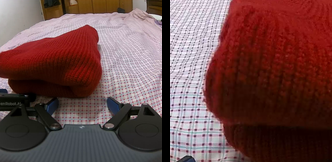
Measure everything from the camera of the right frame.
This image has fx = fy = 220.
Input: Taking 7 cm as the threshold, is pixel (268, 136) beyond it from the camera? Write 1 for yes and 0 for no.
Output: 1
